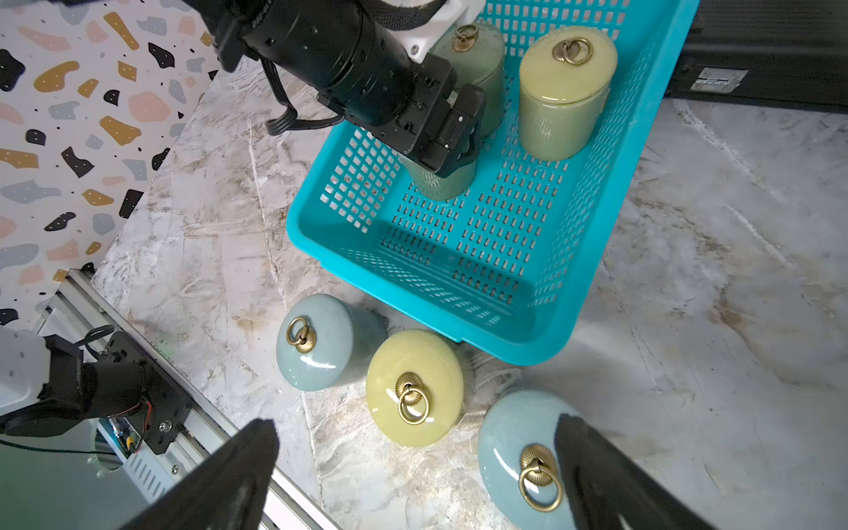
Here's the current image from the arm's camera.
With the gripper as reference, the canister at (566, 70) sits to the right.
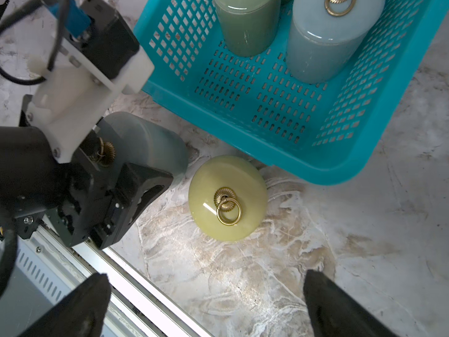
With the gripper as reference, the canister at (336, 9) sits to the right.
